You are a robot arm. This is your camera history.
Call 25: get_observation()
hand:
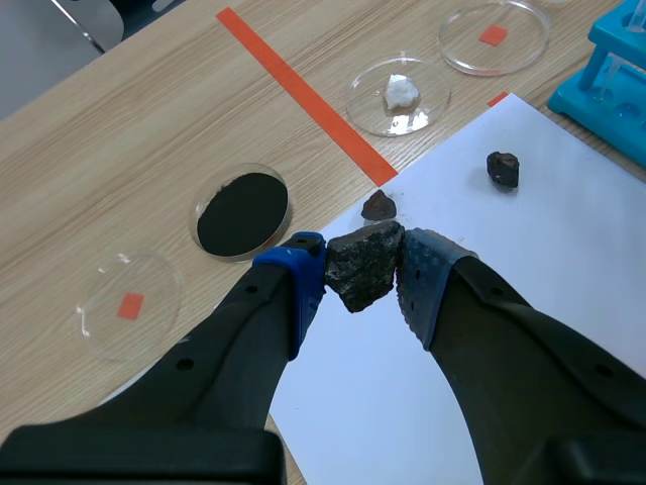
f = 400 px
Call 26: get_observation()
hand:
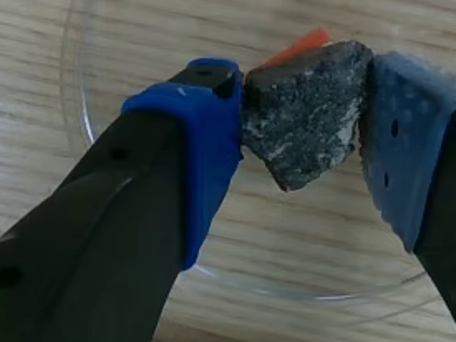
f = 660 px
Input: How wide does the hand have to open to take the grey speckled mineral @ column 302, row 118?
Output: 2.3 cm
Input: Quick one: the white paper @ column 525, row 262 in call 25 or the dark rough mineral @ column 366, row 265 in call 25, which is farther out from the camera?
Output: the white paper
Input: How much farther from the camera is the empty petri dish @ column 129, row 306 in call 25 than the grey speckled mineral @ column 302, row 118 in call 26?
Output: 19.1 cm
